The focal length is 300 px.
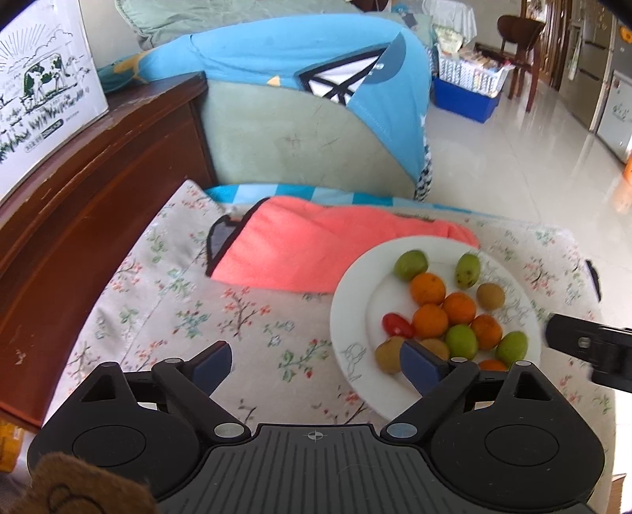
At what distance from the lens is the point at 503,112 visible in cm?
153.8

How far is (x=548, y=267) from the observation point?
0.959ft

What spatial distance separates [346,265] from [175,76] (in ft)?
1.21

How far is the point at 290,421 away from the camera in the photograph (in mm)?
211

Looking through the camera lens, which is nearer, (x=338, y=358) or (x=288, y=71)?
(x=338, y=358)

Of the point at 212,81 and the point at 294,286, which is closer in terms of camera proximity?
the point at 294,286

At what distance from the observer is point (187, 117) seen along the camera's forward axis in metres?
0.34

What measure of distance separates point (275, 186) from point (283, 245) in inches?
6.49

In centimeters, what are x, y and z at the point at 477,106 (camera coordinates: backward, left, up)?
(-128.9, -91.0, 94.0)

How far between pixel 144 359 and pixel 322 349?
0.18 m

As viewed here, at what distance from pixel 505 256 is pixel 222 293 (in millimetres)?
333

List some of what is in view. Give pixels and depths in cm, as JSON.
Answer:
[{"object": "coral towel", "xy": [316, 253], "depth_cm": 29.2}]

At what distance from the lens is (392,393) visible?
0.690 ft

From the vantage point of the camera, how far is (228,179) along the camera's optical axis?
461 millimetres

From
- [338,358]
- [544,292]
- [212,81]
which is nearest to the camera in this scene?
[338,358]

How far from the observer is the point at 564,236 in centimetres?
32.2

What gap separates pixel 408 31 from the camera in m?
0.24

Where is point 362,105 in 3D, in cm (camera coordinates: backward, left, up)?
(-30.8, -5.4, 19.9)
